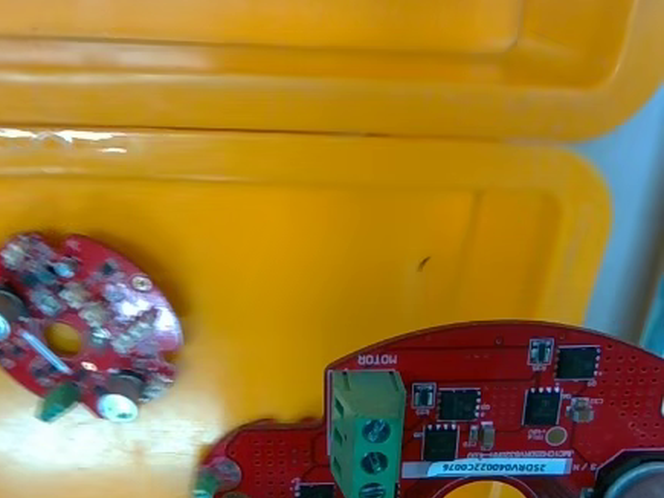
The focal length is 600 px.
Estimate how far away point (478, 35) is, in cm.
22.0
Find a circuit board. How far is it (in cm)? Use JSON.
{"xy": [113, 315], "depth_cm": 25.3}
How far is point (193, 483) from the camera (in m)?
0.308
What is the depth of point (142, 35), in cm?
21.7
